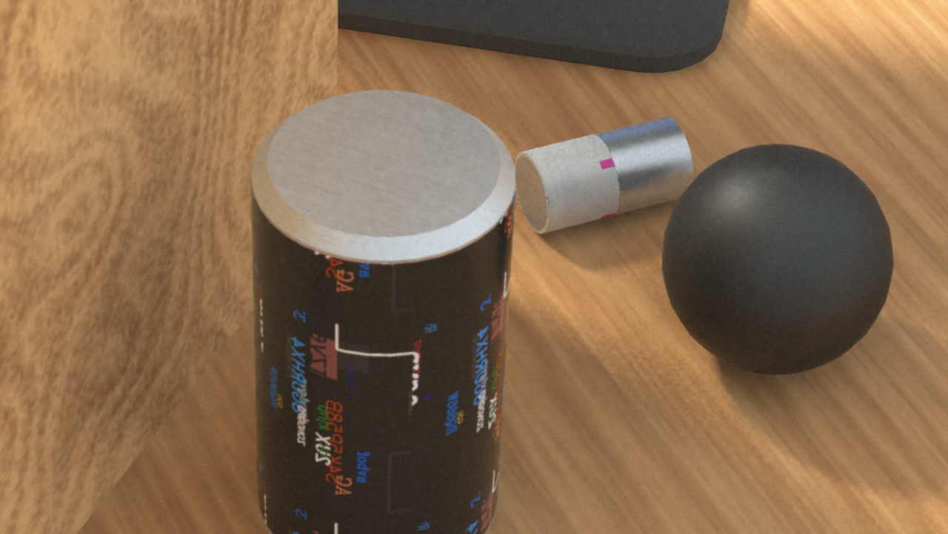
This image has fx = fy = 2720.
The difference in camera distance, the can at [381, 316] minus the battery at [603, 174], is -168 millimeters.
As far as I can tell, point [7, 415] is 681 millimeters from the camera.
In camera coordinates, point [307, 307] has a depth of 671 millimeters.
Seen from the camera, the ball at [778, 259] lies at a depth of 756 millimeters.
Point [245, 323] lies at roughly 810 millimeters from the camera.
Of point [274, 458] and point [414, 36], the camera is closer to point [274, 458].
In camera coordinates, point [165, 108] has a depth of 713 millimeters.
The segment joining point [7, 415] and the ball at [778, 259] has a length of 218 millimeters.
